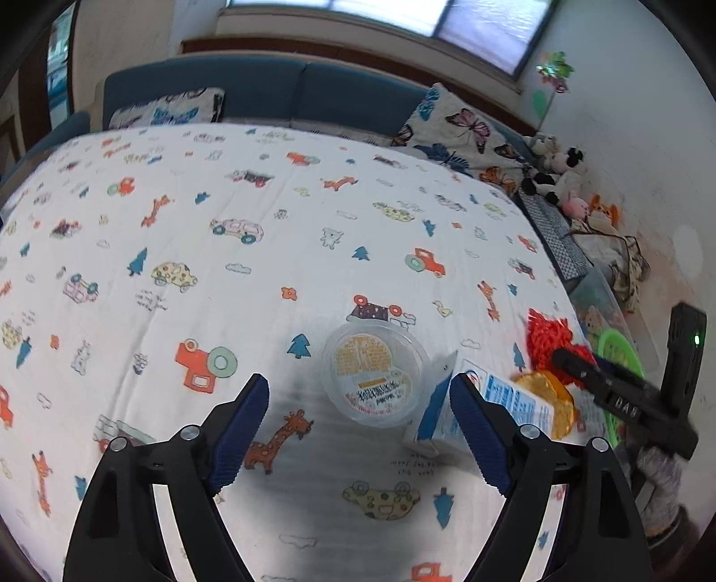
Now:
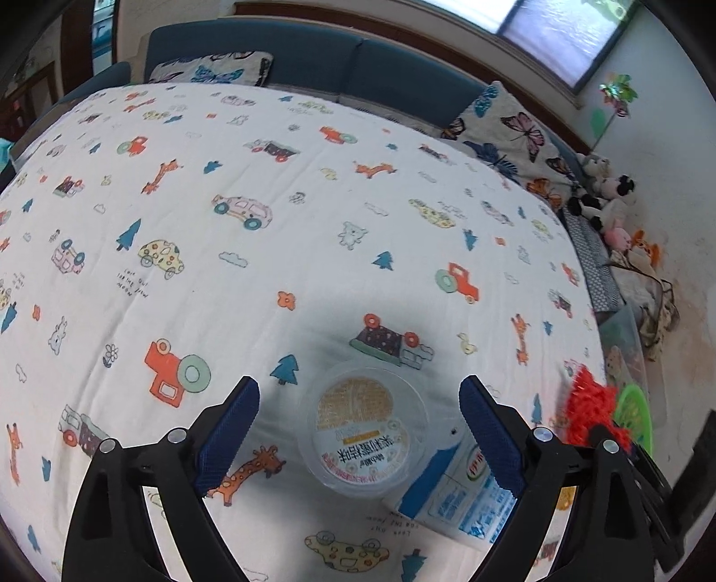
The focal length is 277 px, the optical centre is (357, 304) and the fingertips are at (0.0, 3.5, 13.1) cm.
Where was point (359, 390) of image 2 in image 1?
[362, 345]
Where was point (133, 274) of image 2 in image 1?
[150, 293]
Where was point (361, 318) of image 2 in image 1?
[351, 299]
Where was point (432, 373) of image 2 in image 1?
[417, 333]
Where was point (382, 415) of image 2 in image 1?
[385, 366]
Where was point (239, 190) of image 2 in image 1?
[230, 214]
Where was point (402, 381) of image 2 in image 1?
[396, 337]
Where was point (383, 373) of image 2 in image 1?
[379, 332]
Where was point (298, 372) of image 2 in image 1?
[309, 346]
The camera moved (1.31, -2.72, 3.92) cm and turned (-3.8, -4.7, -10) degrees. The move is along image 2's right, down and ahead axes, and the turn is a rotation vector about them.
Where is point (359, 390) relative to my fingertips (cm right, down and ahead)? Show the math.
In image 1: (362, 345)
Lens distortion: small
Without the rotation = (362, 345) rotated by (3.8, 4.7, 10) degrees = (379, 329)
Shift in y = 329 - 390 = -61 px
Pixels from centre = 329 - 304 = 25 px
Depth = (focal length * move down - pixels from centre * move ahead) / shift = (277 * (-2.72) - 25 * 3.92) / (-61) = (-753.44 - 98) / (-61) = -851.44 / (-61) = 14.0 cm
Right of the camera ~ 0.1 cm
Down from the camera ~ 4.5 cm
Offset = (right, down, depth) - fingertips = (0.1, 4.5, 14.0) - (0.0, 3.5, 13.1) = (0.1, 1.0, 0.9) cm
Between the fingers? maybe
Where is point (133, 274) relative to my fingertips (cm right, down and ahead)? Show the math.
In image 1: (150, 293)
Lens distortion: too large to triangulate
Depth ~ 14.5 cm
Right of the camera ~ -15.6 cm
Down from the camera ~ -2.1 cm
Offset = (right, down, depth) - fingertips = (-15.6, -2.1, 14.5) - (0.0, 3.5, 13.1) = (-15.6, -5.6, 1.4) cm
Between the fingers? no
